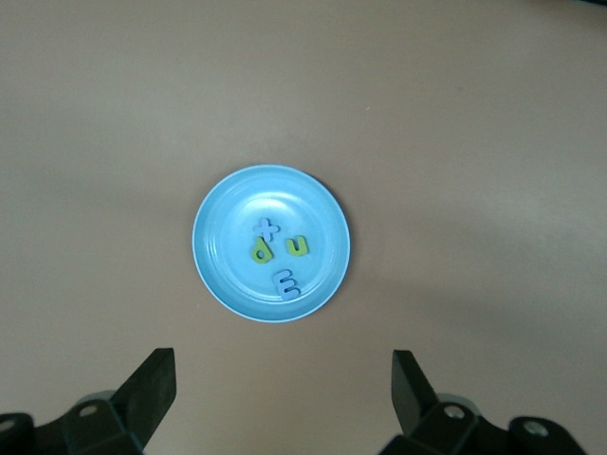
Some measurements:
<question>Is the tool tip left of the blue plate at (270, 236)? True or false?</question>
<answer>False</answer>
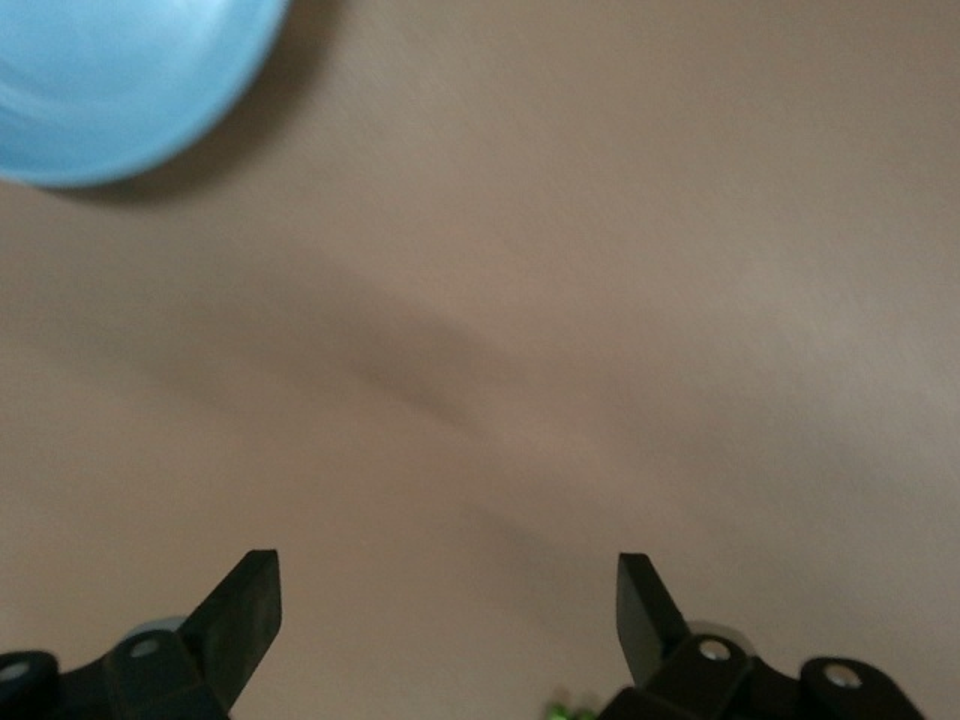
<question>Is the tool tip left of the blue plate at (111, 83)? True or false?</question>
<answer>False</answer>
